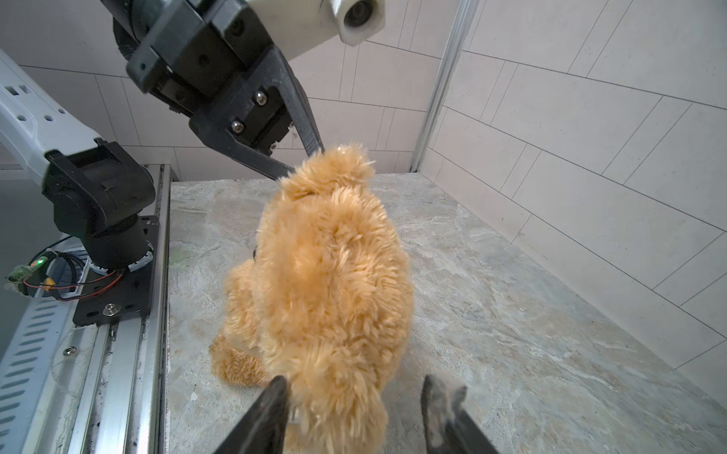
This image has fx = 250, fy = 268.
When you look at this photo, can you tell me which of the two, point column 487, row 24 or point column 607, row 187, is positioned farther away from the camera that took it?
point column 487, row 24

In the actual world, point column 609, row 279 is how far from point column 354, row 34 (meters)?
0.637

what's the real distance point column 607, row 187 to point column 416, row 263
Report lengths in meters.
0.391

